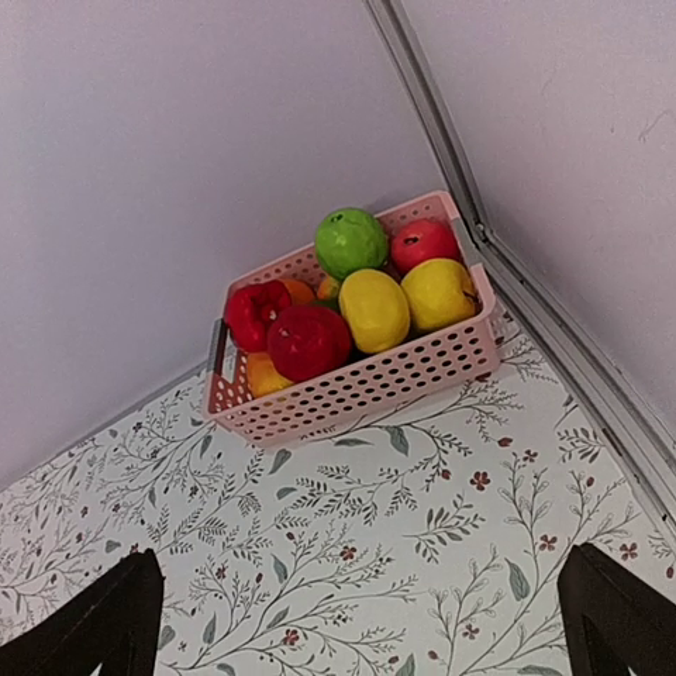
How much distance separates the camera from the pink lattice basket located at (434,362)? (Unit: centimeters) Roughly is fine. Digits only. 41
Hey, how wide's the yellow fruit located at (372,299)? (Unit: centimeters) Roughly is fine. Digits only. 6
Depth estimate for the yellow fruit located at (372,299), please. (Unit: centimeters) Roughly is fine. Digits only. 42
